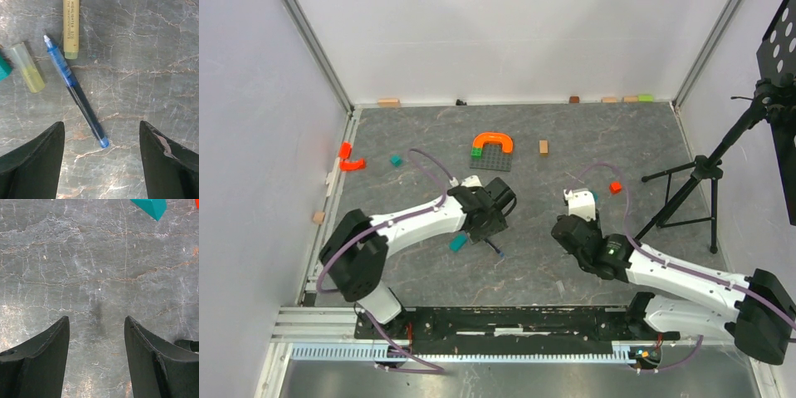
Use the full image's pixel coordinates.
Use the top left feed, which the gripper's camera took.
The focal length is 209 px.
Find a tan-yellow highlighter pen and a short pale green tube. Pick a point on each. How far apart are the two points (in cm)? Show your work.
Tan-yellow highlighter pen: pixel (70, 18), depth: about 14.5 cm
Short pale green tube: pixel (25, 67), depth: about 15.7 cm
Offset in the image plane: about 4.8 cm
Depth offset = 15.7 - 14.5 = 1.2 cm
Total distance = sqrt(offset in the image plane^2 + depth offset^2) = sqrt(4.8^2 + 1.2^2) = 4.9 cm
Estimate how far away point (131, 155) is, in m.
0.232
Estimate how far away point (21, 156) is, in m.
0.089
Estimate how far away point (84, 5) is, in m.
0.152
